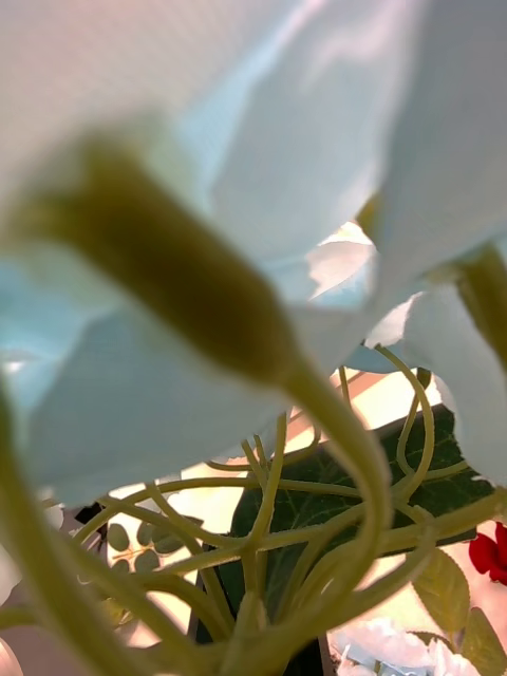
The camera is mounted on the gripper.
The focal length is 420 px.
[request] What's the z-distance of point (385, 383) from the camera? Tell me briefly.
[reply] That's 53.7 centimeters.
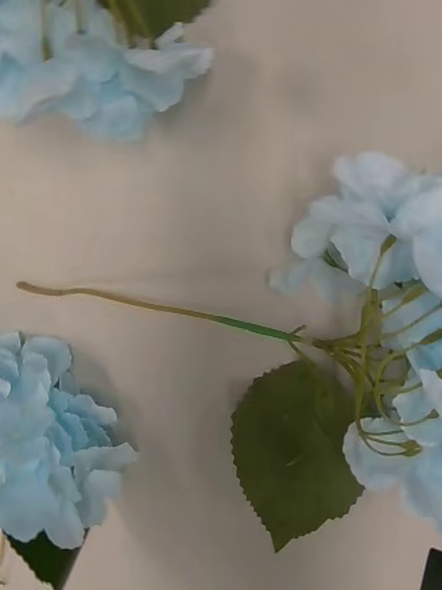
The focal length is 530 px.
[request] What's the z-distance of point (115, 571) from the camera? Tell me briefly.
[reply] That's 42.2 centimeters.
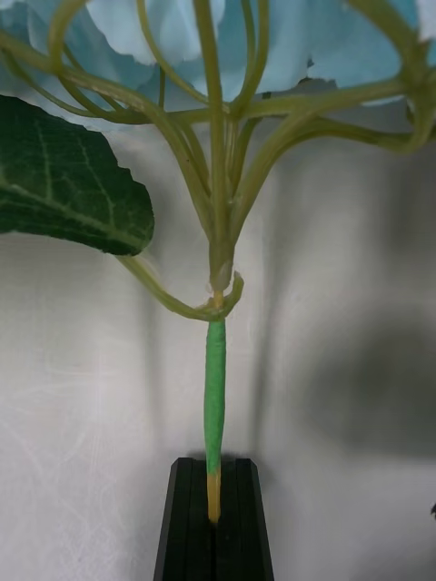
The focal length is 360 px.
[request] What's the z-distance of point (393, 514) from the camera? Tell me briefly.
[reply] That's 10.6 centimeters.
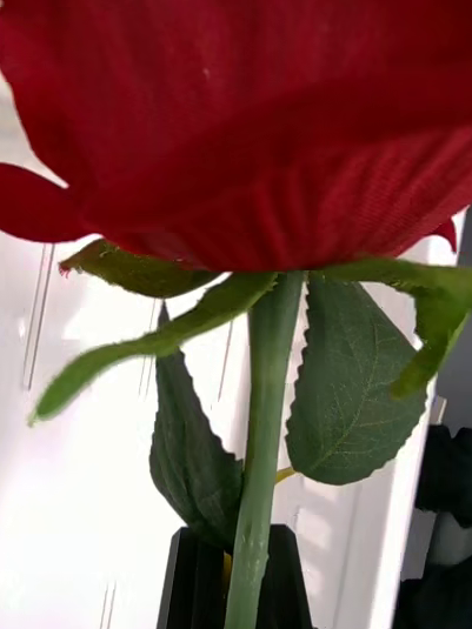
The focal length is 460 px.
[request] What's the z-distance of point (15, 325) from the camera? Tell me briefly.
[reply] That's 21.3 centimeters.
